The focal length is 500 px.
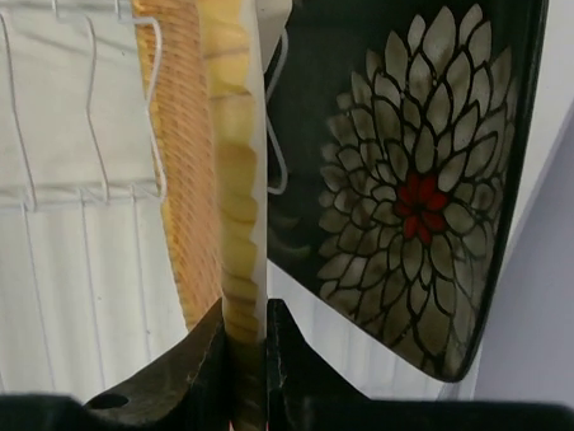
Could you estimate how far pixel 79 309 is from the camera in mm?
319

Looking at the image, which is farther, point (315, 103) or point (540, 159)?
point (540, 159)

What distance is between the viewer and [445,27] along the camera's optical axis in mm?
172

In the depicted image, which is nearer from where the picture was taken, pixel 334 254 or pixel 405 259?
pixel 405 259

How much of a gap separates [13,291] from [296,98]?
210 millimetres

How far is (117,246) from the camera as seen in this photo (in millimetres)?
316

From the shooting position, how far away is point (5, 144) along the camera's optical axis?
0.277 metres

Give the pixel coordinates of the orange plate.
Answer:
(186, 134)

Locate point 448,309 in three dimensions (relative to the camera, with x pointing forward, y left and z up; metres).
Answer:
(0.176, -0.057, -0.033)

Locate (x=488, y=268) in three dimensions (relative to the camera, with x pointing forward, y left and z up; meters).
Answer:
(0.154, -0.061, -0.016)

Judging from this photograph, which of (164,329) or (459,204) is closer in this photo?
(459,204)

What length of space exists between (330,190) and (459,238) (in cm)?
8.4

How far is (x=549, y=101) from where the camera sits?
1.325 feet

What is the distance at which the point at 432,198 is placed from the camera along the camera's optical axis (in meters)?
0.187

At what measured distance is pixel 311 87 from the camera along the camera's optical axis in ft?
0.787

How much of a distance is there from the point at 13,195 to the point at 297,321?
23.7 centimetres

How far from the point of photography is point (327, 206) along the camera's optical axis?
0.819 ft

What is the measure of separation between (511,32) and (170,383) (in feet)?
0.423
